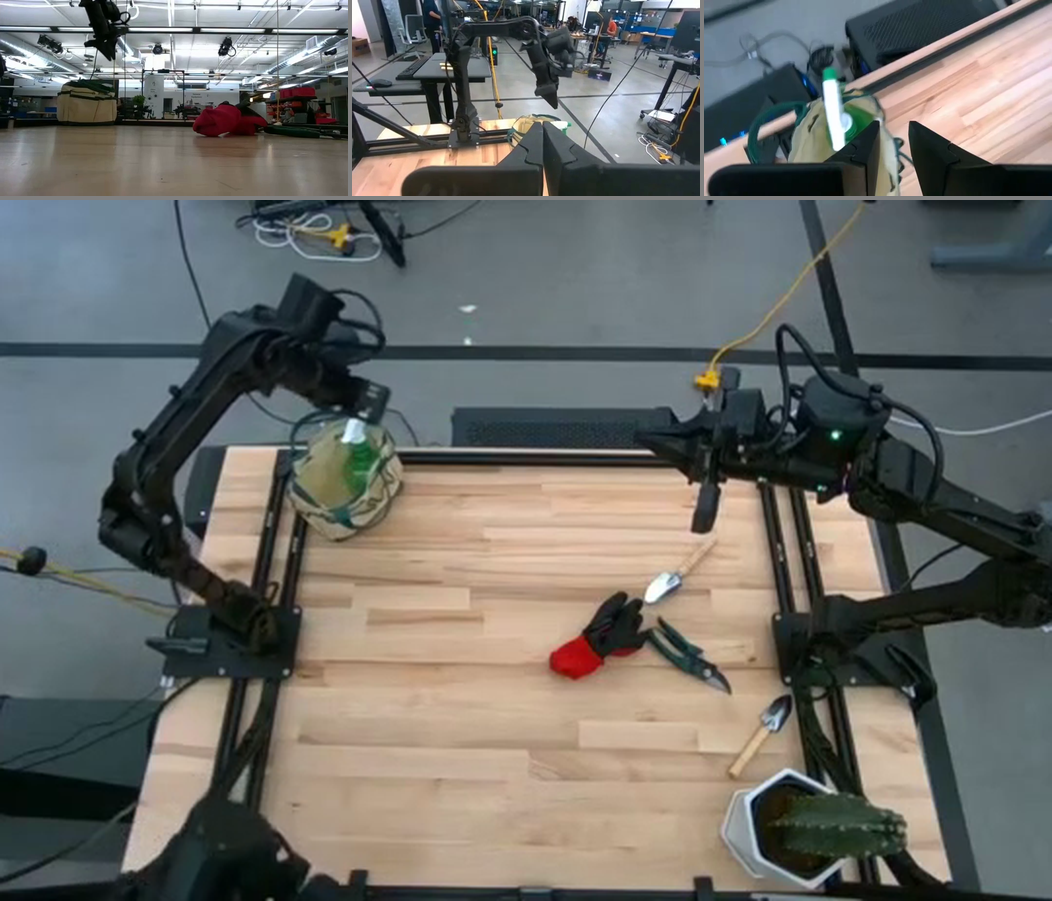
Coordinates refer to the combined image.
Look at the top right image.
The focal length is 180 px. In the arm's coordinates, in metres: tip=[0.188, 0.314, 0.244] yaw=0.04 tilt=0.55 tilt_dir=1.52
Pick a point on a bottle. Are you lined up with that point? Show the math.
Bottle: at (834, 117)
Spot straight below the gripper: (878, 133)
Error right in the image ≈ -0.056 m
Error up in the image ≈ 0.016 m
Image right, in the arm's axes = (cos(yaw), sin(yaw)) = (cos(0.04), sin(0.04)) = (0.999, 0.040)
Image up, in the arm's axes = (-sin(yaw), cos(yaw)) = (-0.040, 0.999)
Move = error right × image right + error up × image up = -0.056 × (0.999, 0.040) + 0.016 × (-0.040, 0.999) = (-0.057, 0.014) m
Goal = tip + move = (0.188, 0.314) + (-0.057, 0.014) = (0.131, 0.328) m
Length of the move = √((-0.057)² + 0.014²) = 0.059 m
Lined up (within 0.02 m)? 0.059 ≥ 0.02, so no
